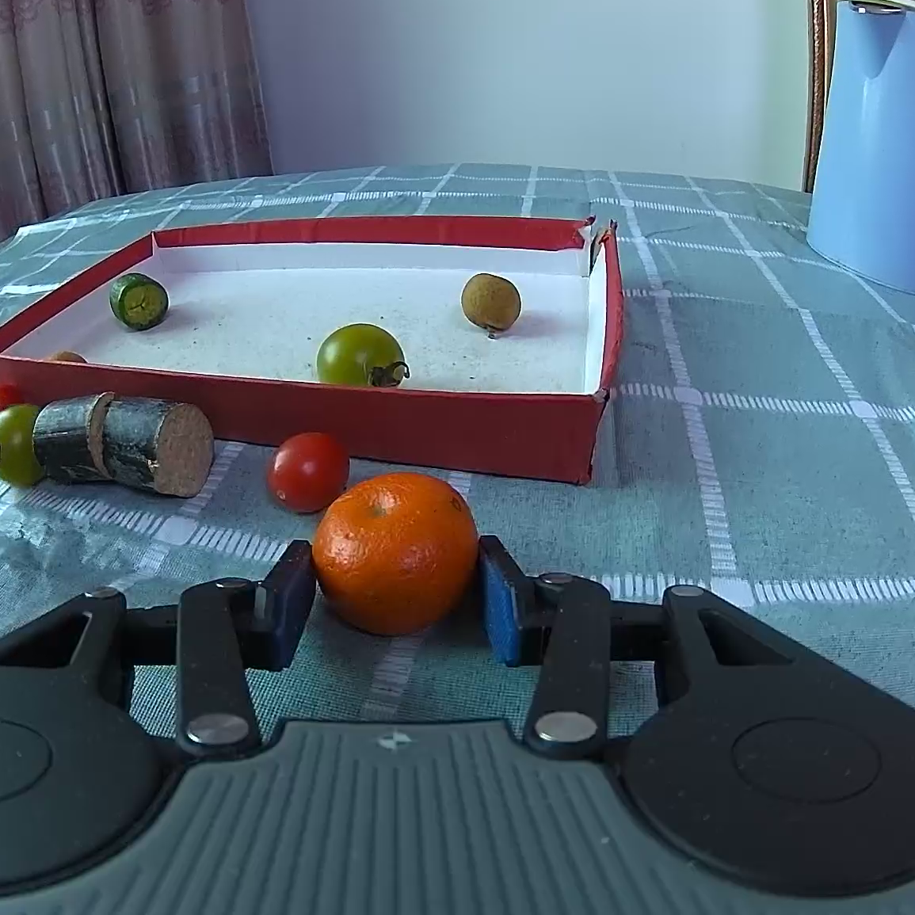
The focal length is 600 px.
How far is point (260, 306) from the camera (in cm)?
34.3
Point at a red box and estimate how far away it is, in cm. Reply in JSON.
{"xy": [424, 421], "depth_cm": 19.6}
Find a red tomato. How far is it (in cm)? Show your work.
Pixel: (306, 472)
Edge pixels: (293, 511), (324, 434)
Apparent size = sqrt((324 - 293)**2 + (511 - 434)**2) = 83 px
Actual size ~ 2.8 cm
Distance from the camera = focal length * actual size / apparent size = 600 * 2.8 / 83 = 20.2 cm
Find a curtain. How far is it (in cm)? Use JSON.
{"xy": [83, 44], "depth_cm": 88.0}
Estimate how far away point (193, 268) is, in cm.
41.3
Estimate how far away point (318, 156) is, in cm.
134.5
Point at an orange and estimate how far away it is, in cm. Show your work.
Pixel: (396, 551)
Edge pixels: (319, 581), (475, 527)
Apparent size = sqrt((475 - 319)**2 + (581 - 527)**2) = 165 px
Actual size ~ 3.7 cm
Distance from the camera = focal length * actual size / apparent size = 600 * 3.7 / 165 = 13.5 cm
